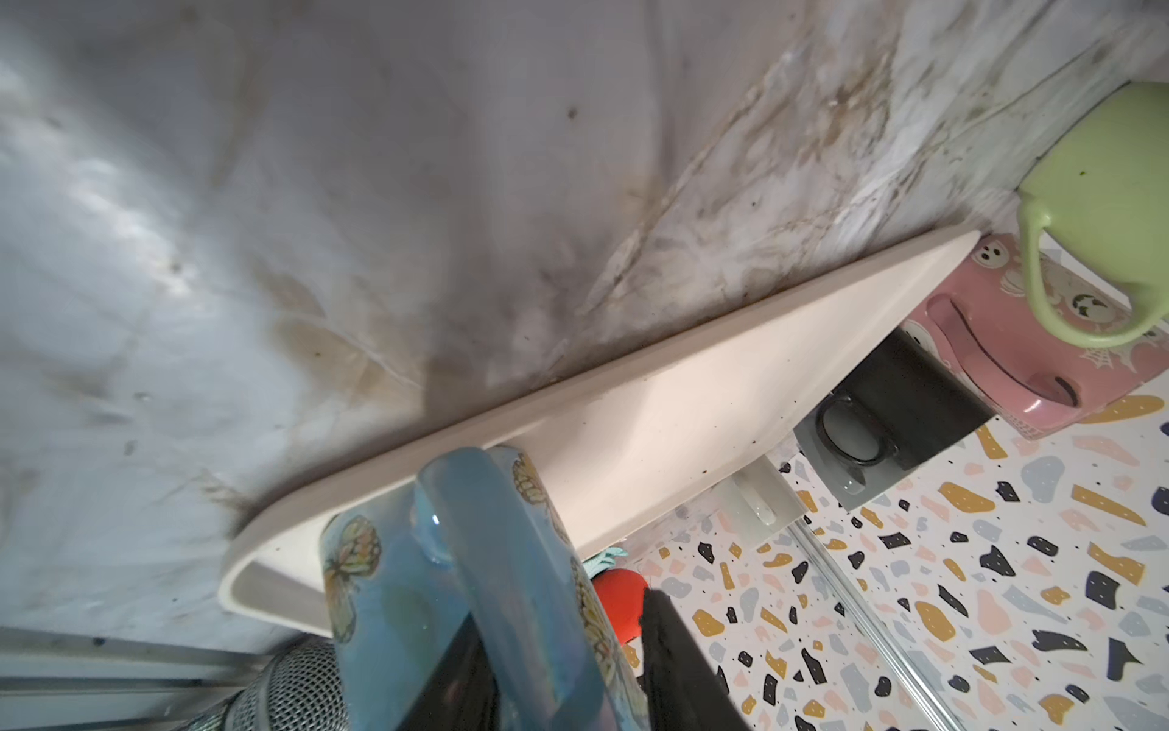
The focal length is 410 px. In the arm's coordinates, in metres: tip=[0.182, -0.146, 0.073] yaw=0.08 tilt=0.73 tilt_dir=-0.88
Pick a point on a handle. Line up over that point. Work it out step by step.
Handle: at (1037, 222)
Where the gripper would land: (471, 383)
Gap right in the image ≈ 0.326 m
Gap up in the image ≈ -0.052 m (measured in the arm's xy plane; from this camera angle, the point appears above the landing spot)
Image right, in the arm's axes = (cos(yaw), sin(yaw)) = (cos(0.08), sin(0.08)) = (0.997, 0.080)
Image up, in the arm's axes = (-sin(yaw), cos(yaw)) = (-0.080, 0.997)
Move = gap right * image right + gap up * image up = 0.326 * (0.997, 0.080) + (-0.052) * (-0.080, 0.997) = (0.329, -0.026) m
New position = tip + move = (0.182, -0.146) + (0.329, -0.026) = (0.511, -0.172) m
Length of the move = sqrt(0.329^2 + (-0.026)^2) = 0.330 m
Lined up before moving (within 0.02 m)? 0.330 >= 0.02, so no
